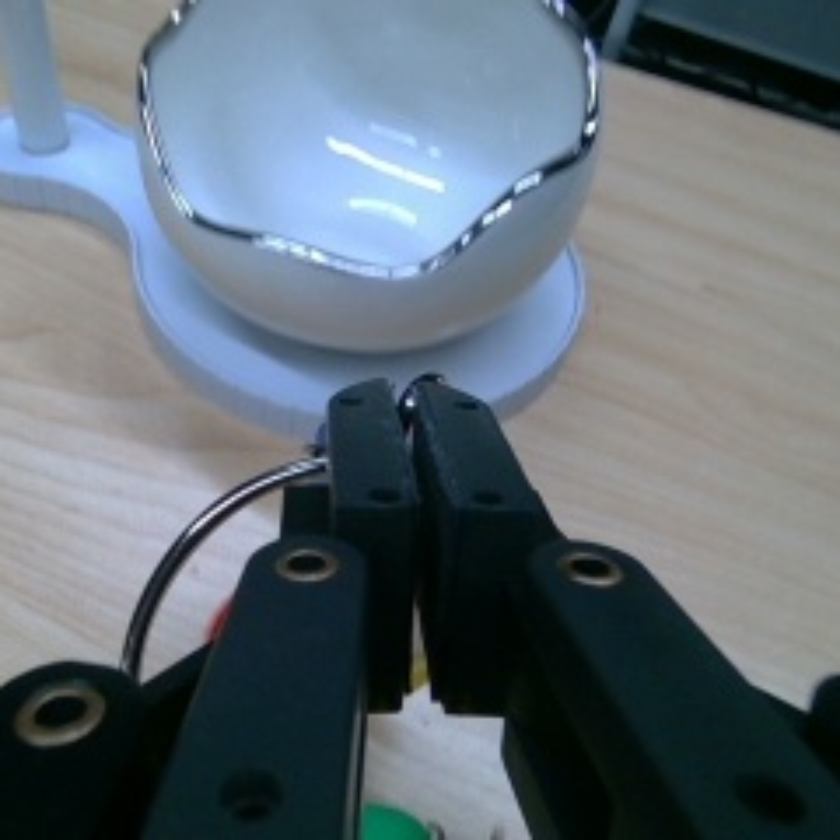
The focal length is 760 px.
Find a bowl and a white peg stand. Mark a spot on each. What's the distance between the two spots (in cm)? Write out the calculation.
Bowl: pixel (369, 138), depth ≈ 28.4 cm
White peg stand: pixel (57, 166), depth ≈ 30.6 cm
Gap in the image plane ≈ 12.5 cm
Depth gap = 30.6 - 28.4 = 2.2 cm
Total distance = sqrt(gap in the image plane^2 + depth gap^2) = sqrt(12.5^2 + 2.2^2) = 12.7 cm
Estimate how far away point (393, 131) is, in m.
0.285
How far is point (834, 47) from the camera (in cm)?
131.2
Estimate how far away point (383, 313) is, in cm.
20.4
